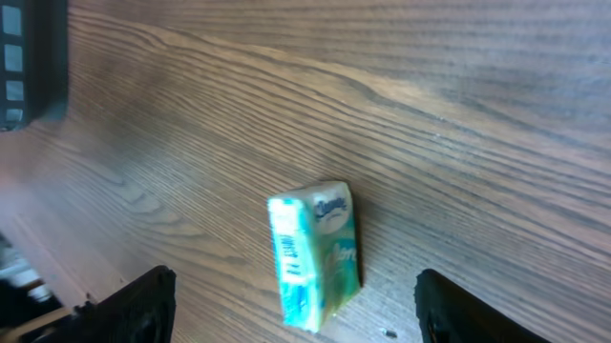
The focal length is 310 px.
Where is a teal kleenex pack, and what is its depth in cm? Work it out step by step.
Pixel: (310, 210)
Edges: (307, 187), (325, 320)
Span in pixels = sqrt((325 - 307)**2 + (320 - 187)**2) = 134 px
Actual span ~ 7.3 cm
Depth = focal length * actual span / span in pixels = 310 * 7.3 / 134 = 16.9 cm
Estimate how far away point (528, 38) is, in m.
0.140
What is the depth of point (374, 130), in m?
0.183
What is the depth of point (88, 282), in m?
0.420
